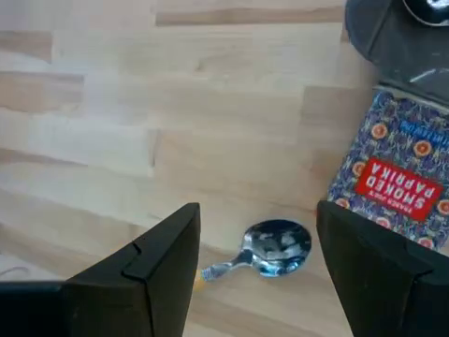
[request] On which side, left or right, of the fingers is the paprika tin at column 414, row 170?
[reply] right
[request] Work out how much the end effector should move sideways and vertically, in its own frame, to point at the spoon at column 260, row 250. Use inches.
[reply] right: 0.3 inches, then down: 3.2 inches
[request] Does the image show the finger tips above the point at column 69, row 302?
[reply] yes
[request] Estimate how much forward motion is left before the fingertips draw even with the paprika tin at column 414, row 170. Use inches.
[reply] 2.5 inches
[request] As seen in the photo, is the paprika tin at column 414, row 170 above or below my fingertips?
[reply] above
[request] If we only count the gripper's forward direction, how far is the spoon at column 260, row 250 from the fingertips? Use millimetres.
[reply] 94 millimetres
